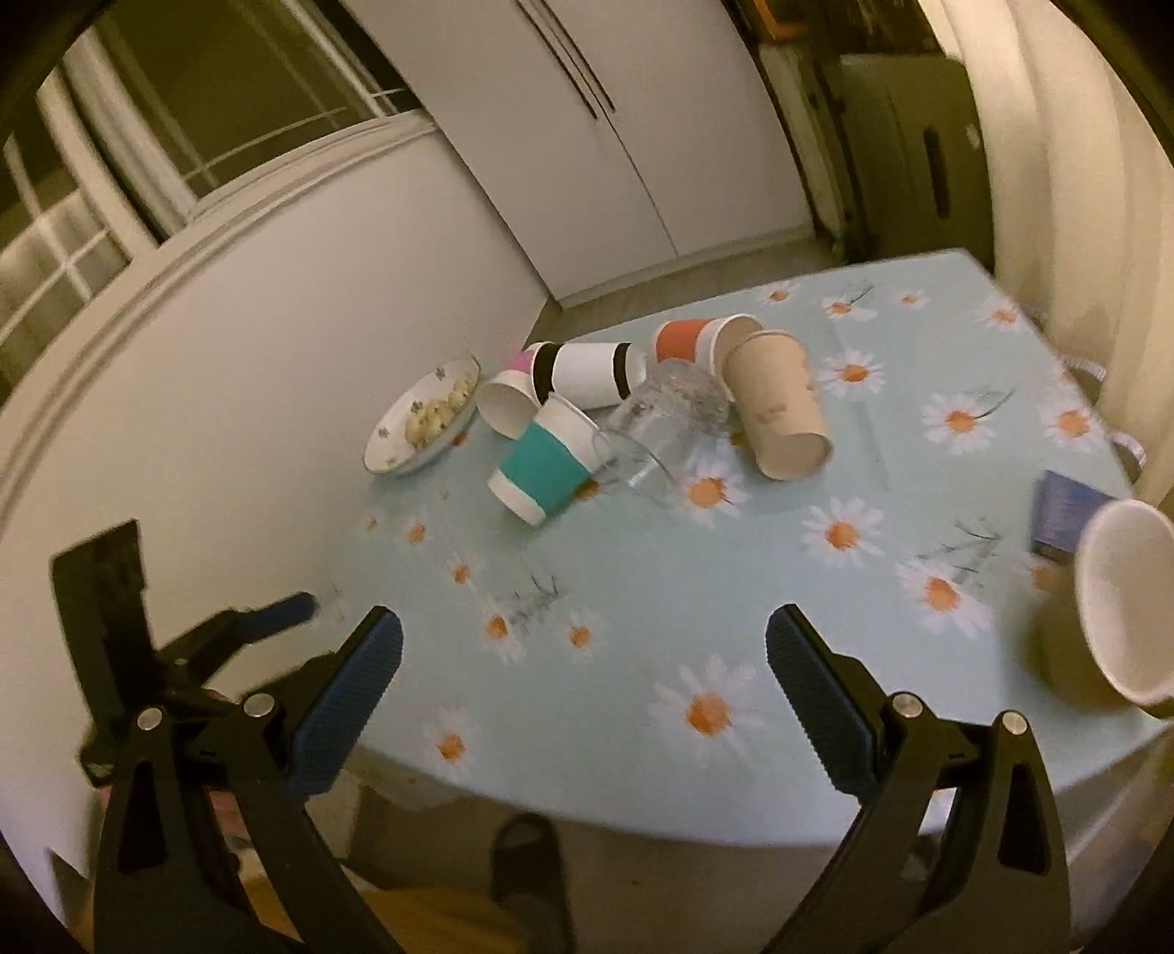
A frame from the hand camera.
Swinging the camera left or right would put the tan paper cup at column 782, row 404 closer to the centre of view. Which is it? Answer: right
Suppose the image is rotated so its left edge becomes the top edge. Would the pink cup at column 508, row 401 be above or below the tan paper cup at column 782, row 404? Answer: above
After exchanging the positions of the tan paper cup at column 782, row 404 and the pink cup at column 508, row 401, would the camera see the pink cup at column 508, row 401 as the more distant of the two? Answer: no
